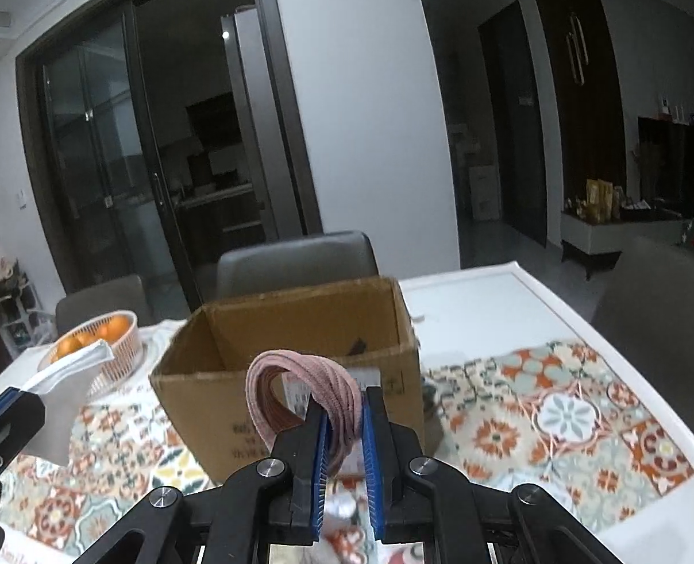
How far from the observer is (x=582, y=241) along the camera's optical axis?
6.580ft

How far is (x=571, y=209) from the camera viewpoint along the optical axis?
2.131 m

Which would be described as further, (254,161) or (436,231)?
(254,161)

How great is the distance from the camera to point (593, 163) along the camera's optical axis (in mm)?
2073

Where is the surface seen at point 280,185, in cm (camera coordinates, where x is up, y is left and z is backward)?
(45.5, 30.8, -159.9)

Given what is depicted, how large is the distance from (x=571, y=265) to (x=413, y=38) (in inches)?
77.78

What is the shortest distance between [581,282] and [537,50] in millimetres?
1739

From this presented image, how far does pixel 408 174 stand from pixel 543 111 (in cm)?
167.5

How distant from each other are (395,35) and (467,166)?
8.029 feet

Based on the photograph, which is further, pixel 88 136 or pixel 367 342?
pixel 88 136

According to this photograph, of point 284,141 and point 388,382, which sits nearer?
point 388,382

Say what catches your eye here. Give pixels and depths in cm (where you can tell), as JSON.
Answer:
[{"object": "cloth", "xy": [69, 375]}, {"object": "pink looped band", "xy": [299, 381]}, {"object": "box", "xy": [281, 329], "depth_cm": 40.6}]

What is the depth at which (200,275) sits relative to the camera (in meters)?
3.221

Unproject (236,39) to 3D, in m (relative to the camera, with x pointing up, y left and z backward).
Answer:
(1.209, 0.537, -1.394)

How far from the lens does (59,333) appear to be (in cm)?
78.6

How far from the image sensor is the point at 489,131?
3235mm

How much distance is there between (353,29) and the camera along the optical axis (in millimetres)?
1196

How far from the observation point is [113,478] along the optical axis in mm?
334
